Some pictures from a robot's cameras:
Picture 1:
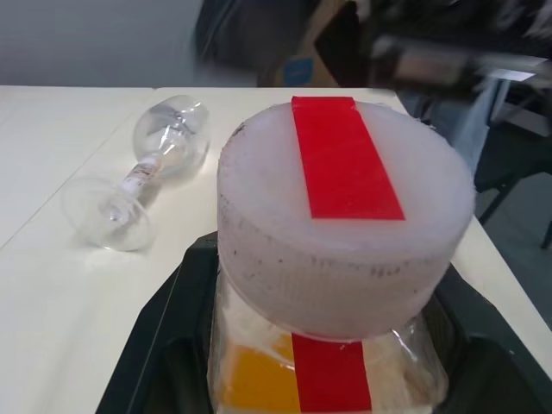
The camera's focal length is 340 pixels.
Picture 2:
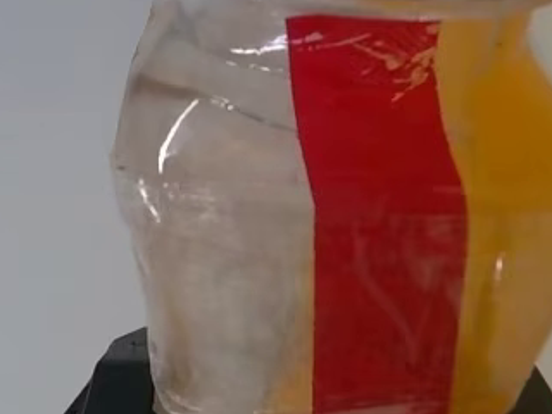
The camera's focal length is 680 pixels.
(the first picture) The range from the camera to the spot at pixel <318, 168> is 2.3 inches.
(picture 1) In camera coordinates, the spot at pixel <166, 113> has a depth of 13.8 inches.
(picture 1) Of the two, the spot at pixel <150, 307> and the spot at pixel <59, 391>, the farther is the spot at pixel <59, 391>.
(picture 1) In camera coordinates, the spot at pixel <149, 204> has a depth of 13.0 inches.
